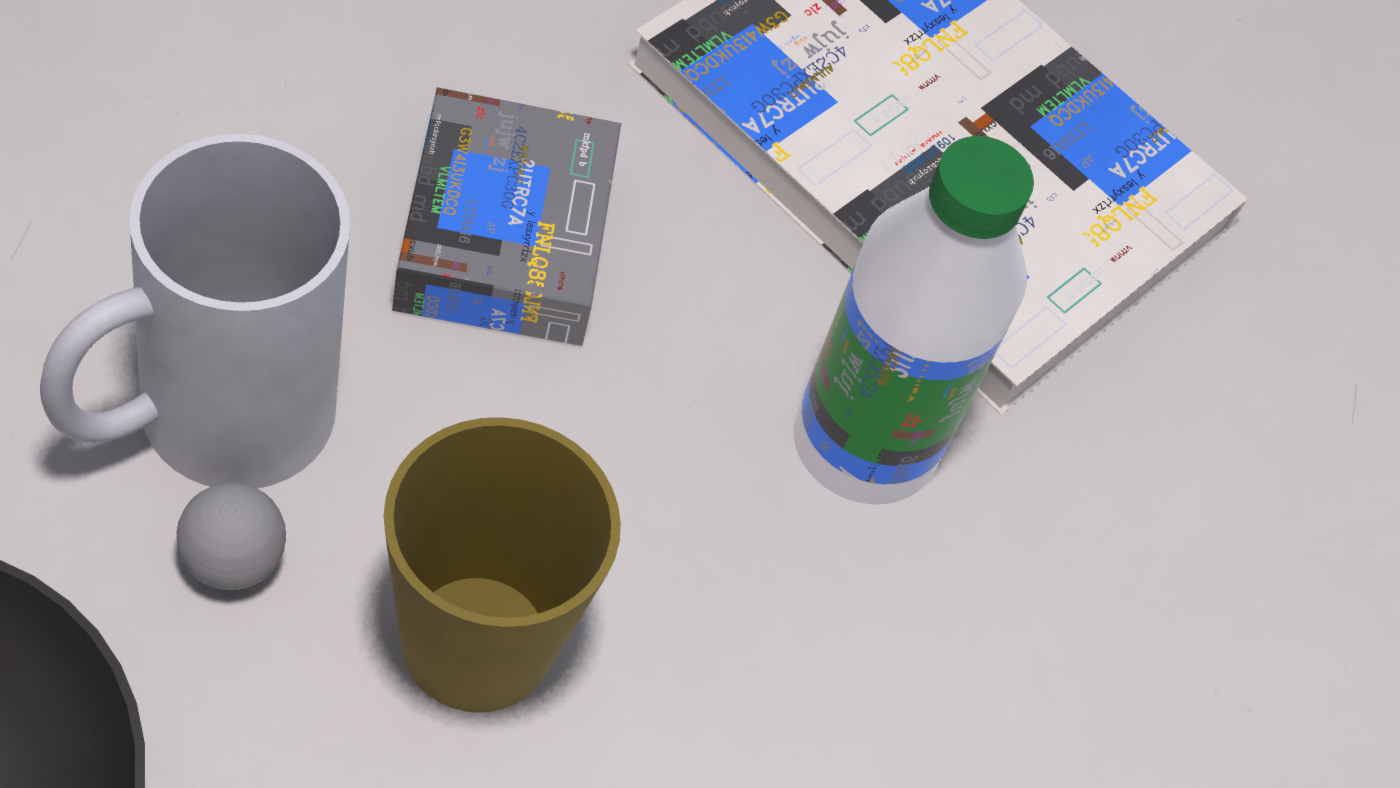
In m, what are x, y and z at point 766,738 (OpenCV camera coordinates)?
(0.022, 0.116, 0.788)

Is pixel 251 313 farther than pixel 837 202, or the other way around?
pixel 837 202

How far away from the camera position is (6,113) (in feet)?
2.85

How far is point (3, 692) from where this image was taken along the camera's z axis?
74.1cm

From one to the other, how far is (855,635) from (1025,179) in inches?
7.13

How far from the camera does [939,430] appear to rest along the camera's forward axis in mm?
805

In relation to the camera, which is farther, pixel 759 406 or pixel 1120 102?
pixel 1120 102

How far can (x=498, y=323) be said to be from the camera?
0.85 meters

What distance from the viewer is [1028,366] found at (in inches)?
33.86

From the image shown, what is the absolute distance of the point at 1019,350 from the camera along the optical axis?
2.832ft

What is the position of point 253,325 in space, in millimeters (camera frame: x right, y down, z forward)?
(-136, -21, 717)

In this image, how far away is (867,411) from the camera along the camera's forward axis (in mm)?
796

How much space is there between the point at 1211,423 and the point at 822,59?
206 millimetres

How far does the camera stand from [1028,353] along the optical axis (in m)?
0.86

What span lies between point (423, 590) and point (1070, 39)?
1.380ft

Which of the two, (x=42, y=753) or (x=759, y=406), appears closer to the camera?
(x=42, y=753)

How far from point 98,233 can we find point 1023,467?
347 millimetres
